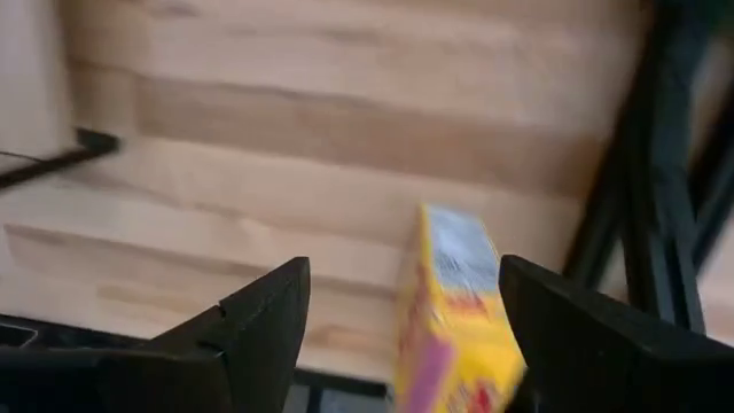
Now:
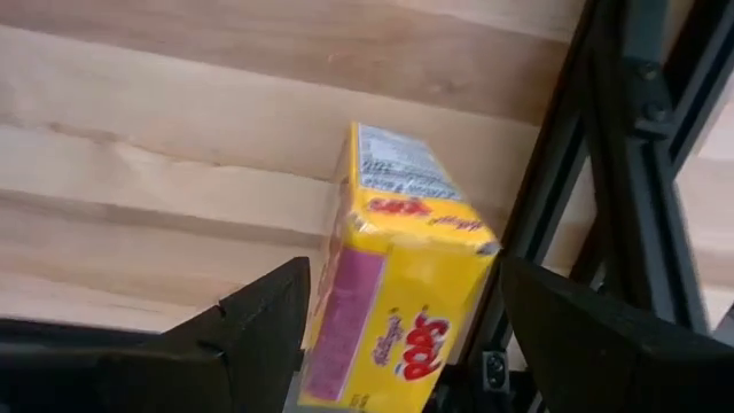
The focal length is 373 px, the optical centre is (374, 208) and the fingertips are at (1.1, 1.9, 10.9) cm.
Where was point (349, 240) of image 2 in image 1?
[430, 329]
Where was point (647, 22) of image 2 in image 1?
[672, 135]
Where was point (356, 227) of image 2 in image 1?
[434, 321]
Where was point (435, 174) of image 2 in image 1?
[488, 264]
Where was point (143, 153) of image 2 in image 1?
[261, 225]
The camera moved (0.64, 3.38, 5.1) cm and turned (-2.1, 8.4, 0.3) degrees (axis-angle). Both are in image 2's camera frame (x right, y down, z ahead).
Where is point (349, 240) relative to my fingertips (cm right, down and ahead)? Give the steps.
Same point in image 1: (430, 329)
Lens distortion: small
With the camera's turn undone = (430, 329) rotated by (2.1, -8.4, -0.3) degrees = (375, 313)
Disparity in y = 313 - 240 = 73 px
Pixels from centre = 313 - 208 = 105 px
Depth = (focal length · move down - pixels from centre · move ahead) / disparity = (373 · 3.38 - 105 · 5.1) / 73 = (1260.74 - 535.5) / 73 = 725.24 / 73 = 9.9 cm
Right of the camera = (x - centre x) · depth / focal length = (349 - 374) · 9.9 / 373 = -0.7 cm
Down from the camera = (y - centre y) · depth / focal length = (240 - 208) · 9.9 / 373 = 0.8 cm
From the fingertips = (right, down, depth) - fingertips = (-0.7, 0.8, 9.9) - (1.1, 1.9, 10.9) = (-1.8, -1.1, -1.0) cm
Between the fingers? maybe
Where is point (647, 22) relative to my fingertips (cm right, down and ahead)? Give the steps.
Same point in image 1: (672, 135)
Lens distortion: small
With the camera's turn undone = (672, 135) rotated by (2.1, -8.4, -0.3) degrees = (593, 127)
Disparity in y = 127 - 22 = 105 px
Pixels from centre = 127 - 208 = -81 px
Depth = (focal length · move down - pixels from centre · move ahead) / disparity = (373 · 3.38 - (-81) · 5.1) / 105 = (1260.74 - (-413.1)) / 105 = 1673.84 / 105 = 15.9 cm
Right of the camera ≈ 11.8 cm
Down from the camera ≈ -8.0 cm
From the fingertips = (right, down, depth) - fingertips = (11.8, -8.0, 15.9) - (1.1, 1.9, 10.9) = (10.7, -9.9, 5.0) cm
Between the fingers? no
